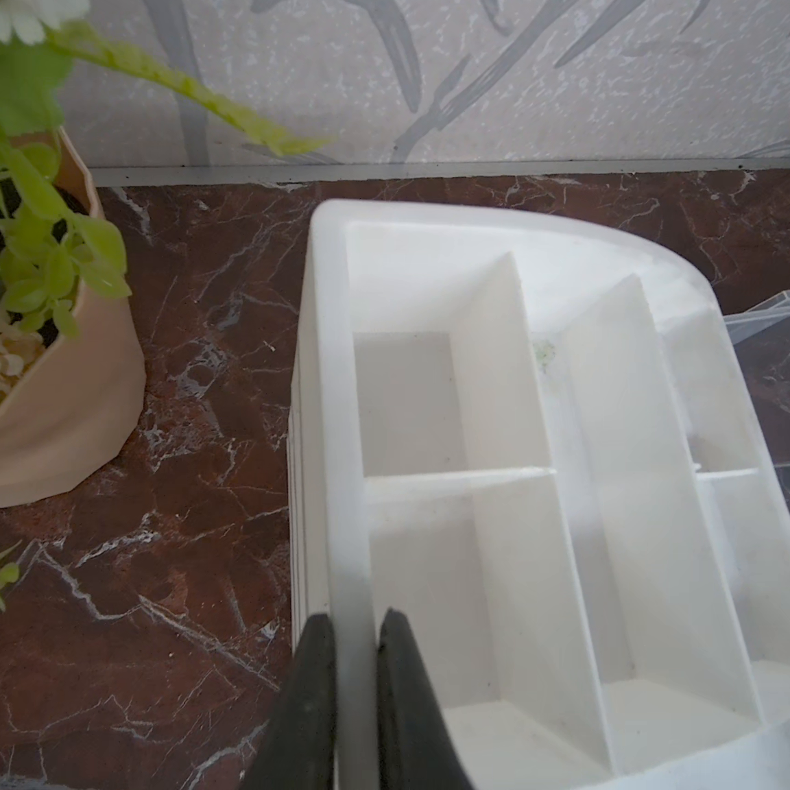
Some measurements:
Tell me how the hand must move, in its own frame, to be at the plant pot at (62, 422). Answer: left by 14.0 cm; down by 2.8 cm; forward by 12.2 cm
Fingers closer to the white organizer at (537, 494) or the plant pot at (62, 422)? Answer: the white organizer
